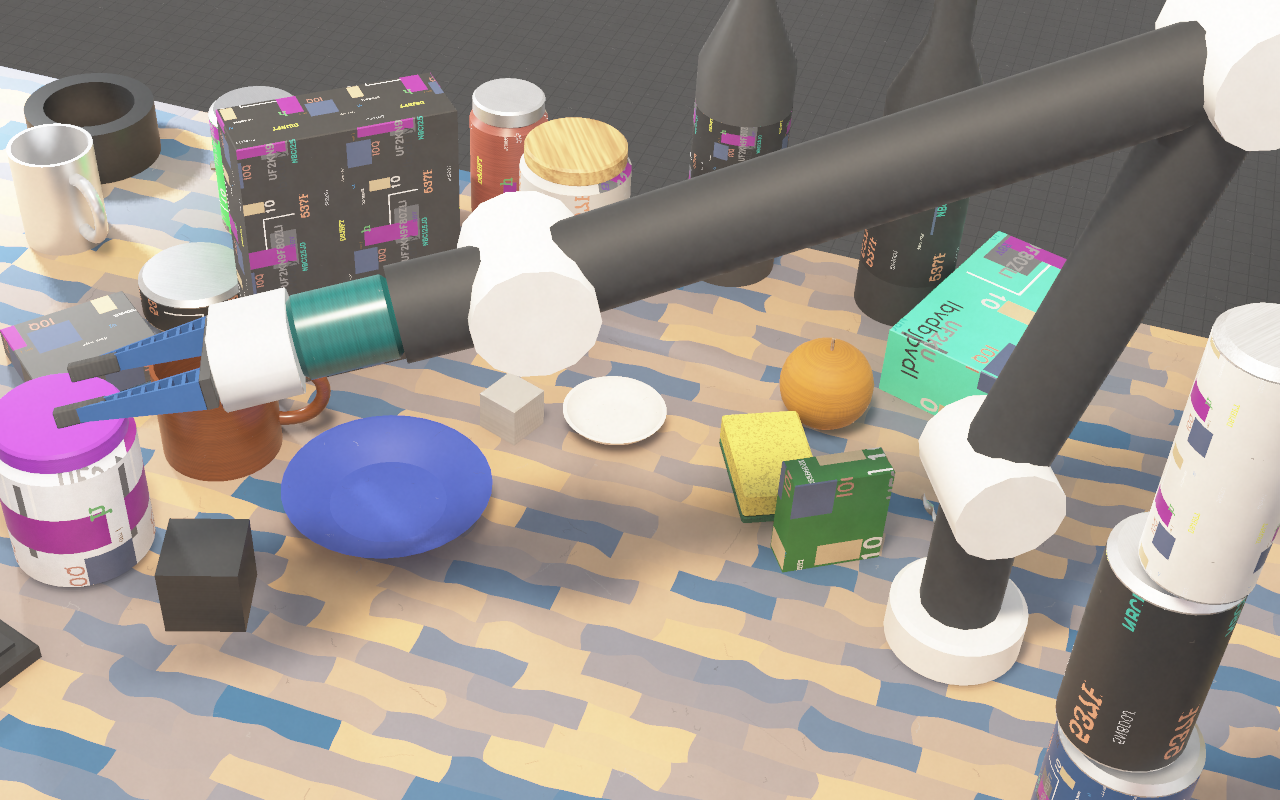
The depth of the block at <206, 575> is 102.3cm.
The Euclidean distance from the jar at <71, 486> to the block at <206, 575> measures 9.8cm.
The z-distance from the camera to the sponge at <760, 458> is 116.5cm.
Judging by eye, the can at <1222, 467> is 69.3cm from the camera.
When point <909, 349> and the jar at <71, 486> are compared by camera distance, the farther is point <909, 349>.
The Euclidean distance from the can at <1222, 467> to the sponge at <760, 458> measures 49.8cm.
